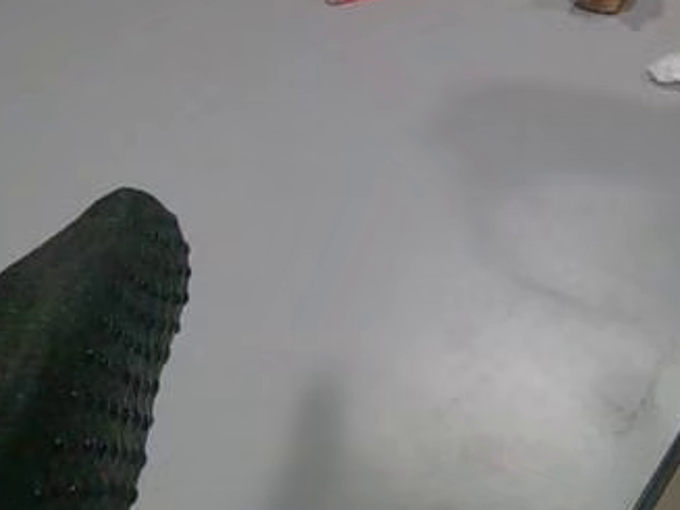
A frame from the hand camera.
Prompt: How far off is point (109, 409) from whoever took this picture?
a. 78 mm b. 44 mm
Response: a. 78 mm

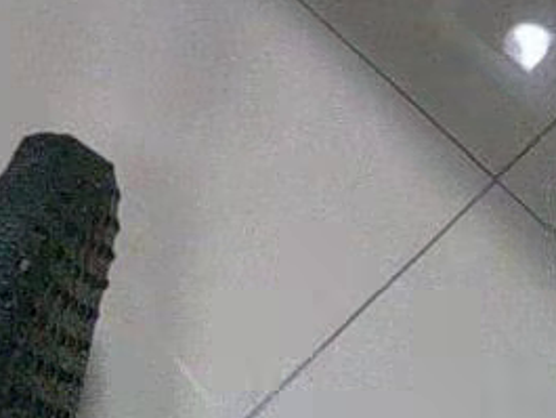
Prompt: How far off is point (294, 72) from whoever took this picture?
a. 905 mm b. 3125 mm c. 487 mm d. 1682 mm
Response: a. 905 mm

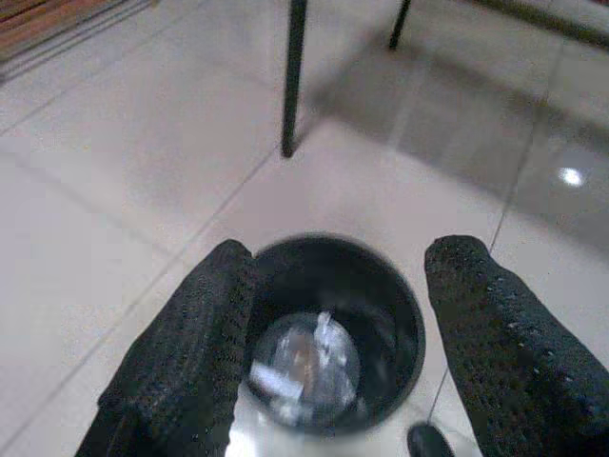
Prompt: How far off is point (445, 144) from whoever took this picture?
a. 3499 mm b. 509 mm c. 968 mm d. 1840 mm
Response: c. 968 mm

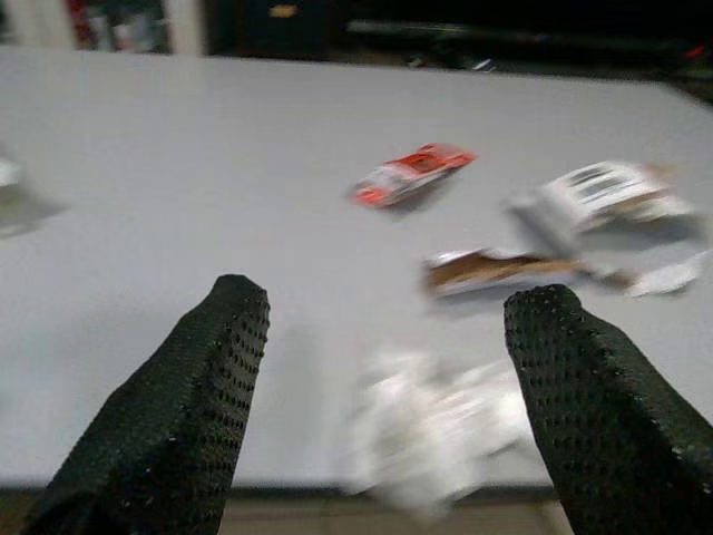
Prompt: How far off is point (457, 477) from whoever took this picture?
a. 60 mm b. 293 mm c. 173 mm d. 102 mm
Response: c. 173 mm

